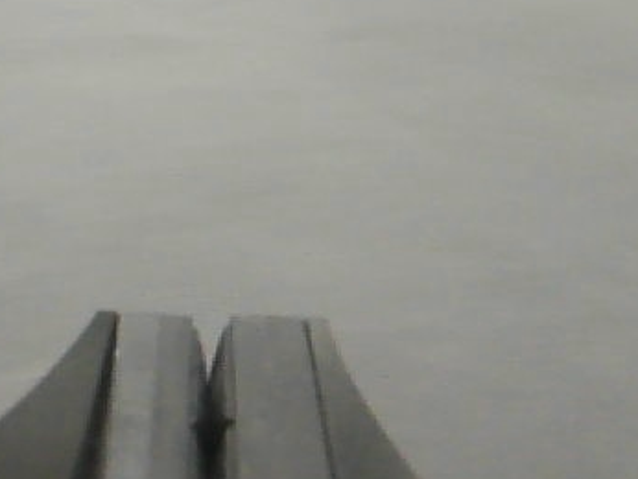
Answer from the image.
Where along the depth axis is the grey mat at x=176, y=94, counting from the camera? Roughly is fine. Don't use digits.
Fifty-five centimetres
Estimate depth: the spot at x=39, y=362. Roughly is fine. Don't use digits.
Thirty-three centimetres
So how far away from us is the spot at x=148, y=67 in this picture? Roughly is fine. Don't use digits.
Sixty centimetres
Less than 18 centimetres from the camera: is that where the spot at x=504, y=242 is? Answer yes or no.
No
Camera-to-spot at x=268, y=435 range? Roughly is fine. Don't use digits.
Ten centimetres
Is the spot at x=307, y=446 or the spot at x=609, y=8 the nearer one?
The spot at x=307, y=446
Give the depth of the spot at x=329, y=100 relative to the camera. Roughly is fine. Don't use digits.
Fifty-five centimetres
